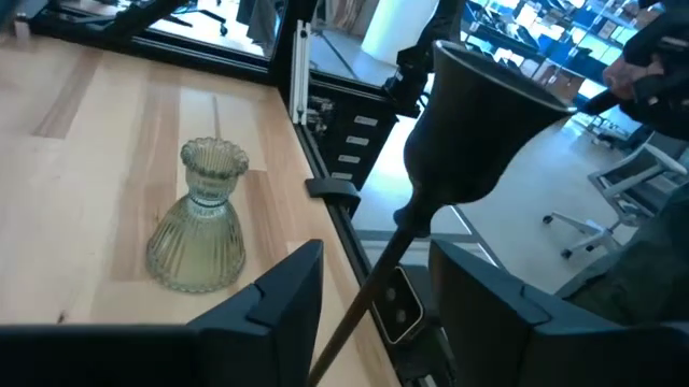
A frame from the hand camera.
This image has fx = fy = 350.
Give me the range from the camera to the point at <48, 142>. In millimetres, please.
approx. 301 millimetres

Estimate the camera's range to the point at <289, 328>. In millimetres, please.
approx. 67 millimetres

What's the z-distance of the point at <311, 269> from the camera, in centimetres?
approx. 8.4 centimetres

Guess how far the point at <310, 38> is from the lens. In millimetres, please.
approx. 530 millimetres

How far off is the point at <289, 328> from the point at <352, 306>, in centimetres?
approx. 5.8 centimetres

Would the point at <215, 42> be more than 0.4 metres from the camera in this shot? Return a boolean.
true

